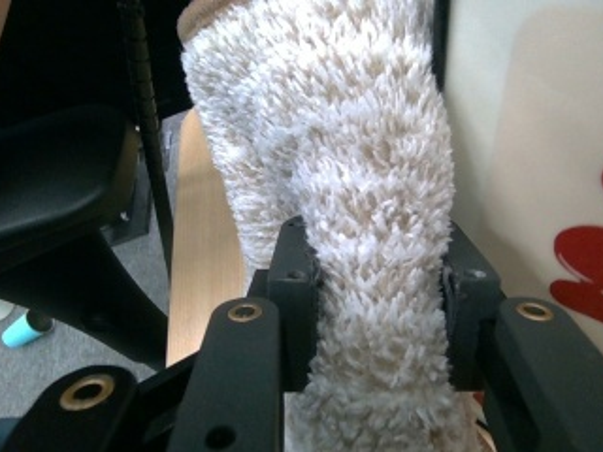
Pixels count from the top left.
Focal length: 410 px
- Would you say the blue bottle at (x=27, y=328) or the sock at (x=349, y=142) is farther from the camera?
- It's the blue bottle.
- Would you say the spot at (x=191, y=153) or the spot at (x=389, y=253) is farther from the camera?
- It's the spot at (x=191, y=153).
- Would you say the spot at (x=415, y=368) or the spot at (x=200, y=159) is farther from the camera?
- It's the spot at (x=200, y=159).
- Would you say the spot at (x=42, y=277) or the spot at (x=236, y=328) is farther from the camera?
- It's the spot at (x=42, y=277).
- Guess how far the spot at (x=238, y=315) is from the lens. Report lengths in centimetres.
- 7.2 centimeters or so.
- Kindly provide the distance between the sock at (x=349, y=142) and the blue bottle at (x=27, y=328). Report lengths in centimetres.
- That's roughly 128.4 centimeters.
